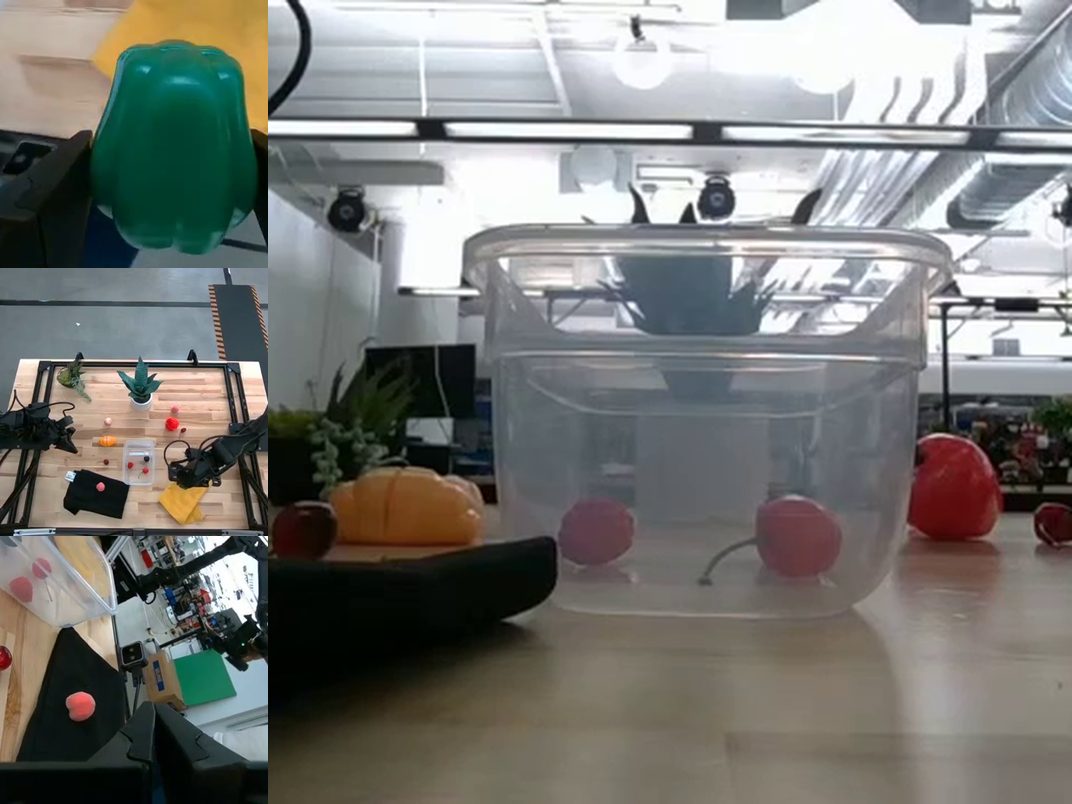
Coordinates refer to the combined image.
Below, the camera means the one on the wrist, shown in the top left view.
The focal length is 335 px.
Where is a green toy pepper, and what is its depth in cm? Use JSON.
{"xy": [172, 128], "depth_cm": 7.7}
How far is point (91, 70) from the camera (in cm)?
27.6
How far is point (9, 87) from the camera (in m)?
0.31
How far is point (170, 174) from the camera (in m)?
0.08
